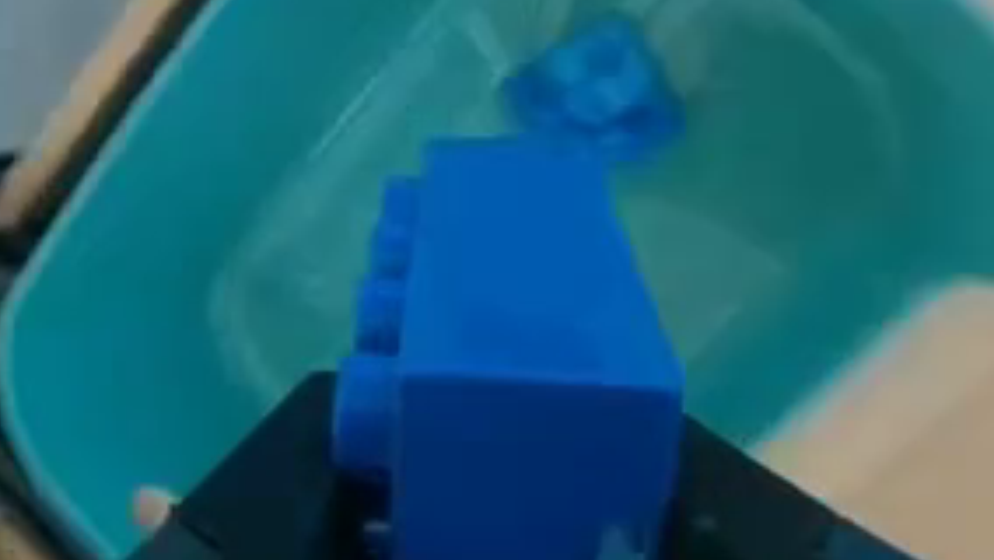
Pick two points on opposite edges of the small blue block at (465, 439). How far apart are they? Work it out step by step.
True span: about 2.4 cm
Edge pixels: (337, 430), (672, 455)
Apparent span = sqrt((672 - 337)^2 + (455 - 430)^2) = 336 px
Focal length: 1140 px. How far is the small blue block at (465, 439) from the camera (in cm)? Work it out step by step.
Distance from the camera = focal length * true span / apparent span = 1140 * 2.4 / 336 = 8.1 cm
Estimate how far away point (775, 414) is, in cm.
24.3
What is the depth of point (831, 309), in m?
0.26
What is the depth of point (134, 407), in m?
0.28
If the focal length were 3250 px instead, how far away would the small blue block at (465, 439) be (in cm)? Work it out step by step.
Distance from the camera = focal length * true span / apparent span = 3250 * 2.4 / 336 = 23.2 cm
